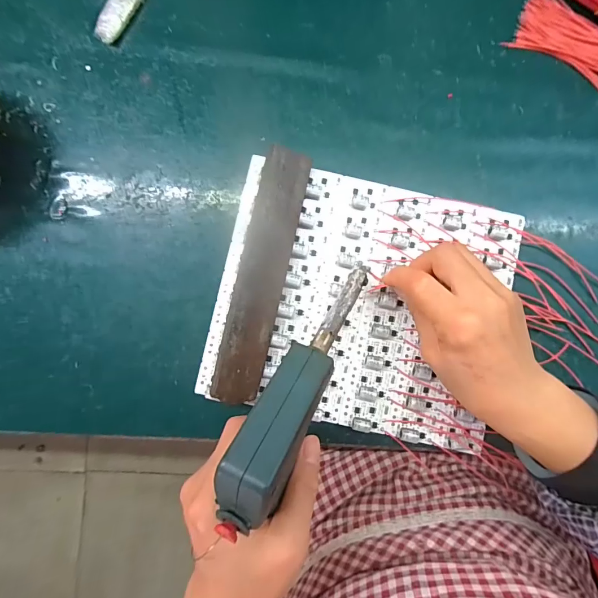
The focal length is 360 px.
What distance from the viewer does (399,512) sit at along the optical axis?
1.062 feet

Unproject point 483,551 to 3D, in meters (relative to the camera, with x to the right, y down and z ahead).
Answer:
(0.145, 0.196, 0.285)

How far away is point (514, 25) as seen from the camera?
0.30m

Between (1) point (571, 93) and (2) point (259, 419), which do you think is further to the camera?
(1) point (571, 93)

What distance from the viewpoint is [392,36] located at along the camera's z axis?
0.30m

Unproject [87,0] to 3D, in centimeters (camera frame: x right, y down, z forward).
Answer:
(-18.0, -25.5, 30.5)

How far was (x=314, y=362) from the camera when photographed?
0.671 feet

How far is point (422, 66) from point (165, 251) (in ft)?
0.91

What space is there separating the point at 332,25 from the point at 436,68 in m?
0.10

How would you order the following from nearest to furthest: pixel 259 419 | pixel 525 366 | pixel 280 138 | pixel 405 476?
pixel 259 419
pixel 525 366
pixel 280 138
pixel 405 476

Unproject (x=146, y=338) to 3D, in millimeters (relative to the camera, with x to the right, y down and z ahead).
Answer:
(-123, 31, 305)

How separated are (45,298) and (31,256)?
36 mm

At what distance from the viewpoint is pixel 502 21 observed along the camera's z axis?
301mm

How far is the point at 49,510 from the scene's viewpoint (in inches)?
42.35

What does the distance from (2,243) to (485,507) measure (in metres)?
0.46

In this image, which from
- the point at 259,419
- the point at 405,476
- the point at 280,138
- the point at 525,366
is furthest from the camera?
the point at 405,476

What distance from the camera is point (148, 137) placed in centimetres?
30.4

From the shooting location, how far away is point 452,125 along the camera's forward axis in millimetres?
302

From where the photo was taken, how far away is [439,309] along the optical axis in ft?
0.73

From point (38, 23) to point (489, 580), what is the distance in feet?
1.73

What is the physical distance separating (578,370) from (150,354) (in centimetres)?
35.6

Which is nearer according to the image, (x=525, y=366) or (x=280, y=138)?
(x=525, y=366)
